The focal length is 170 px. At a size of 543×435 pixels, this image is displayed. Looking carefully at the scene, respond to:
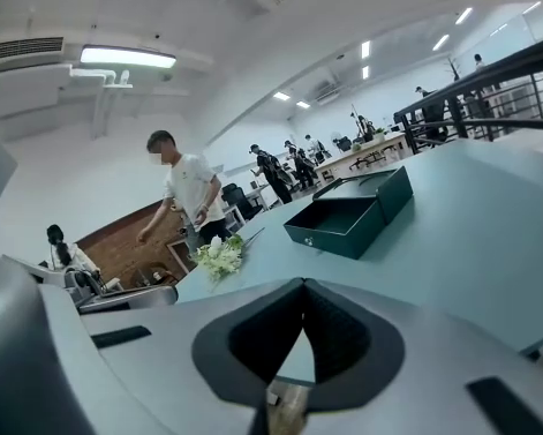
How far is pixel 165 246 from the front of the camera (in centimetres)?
279.3

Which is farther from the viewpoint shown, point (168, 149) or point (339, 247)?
point (168, 149)

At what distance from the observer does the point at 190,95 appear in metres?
3.032

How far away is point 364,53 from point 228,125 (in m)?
3.766

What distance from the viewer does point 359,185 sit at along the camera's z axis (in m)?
0.405

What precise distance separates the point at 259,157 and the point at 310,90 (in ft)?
10.532

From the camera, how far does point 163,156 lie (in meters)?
1.272

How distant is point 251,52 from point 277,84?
79.6cm

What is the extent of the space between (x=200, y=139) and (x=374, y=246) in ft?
12.731

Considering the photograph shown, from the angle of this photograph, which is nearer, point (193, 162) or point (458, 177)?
point (458, 177)

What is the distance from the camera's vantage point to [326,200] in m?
0.448

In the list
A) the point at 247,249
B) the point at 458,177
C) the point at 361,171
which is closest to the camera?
the point at 458,177

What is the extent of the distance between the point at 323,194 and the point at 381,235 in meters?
0.241

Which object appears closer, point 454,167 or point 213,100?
point 454,167

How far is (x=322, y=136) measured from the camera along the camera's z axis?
202.75 inches

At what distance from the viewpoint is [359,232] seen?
0.908 feet

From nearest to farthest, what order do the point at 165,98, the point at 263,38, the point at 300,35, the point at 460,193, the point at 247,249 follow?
1. the point at 460,193
2. the point at 247,249
3. the point at 300,35
4. the point at 263,38
5. the point at 165,98

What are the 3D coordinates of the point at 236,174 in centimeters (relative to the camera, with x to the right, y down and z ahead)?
(-85.9, -102.3, 418.1)

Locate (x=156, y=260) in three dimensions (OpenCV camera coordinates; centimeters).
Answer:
(-185.5, 70.6, 262.5)

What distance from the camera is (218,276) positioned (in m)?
0.505

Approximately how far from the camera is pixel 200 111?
10.150 feet

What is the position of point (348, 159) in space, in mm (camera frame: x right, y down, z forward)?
(913, -685, 1863)

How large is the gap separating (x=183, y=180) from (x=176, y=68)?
2.501 metres
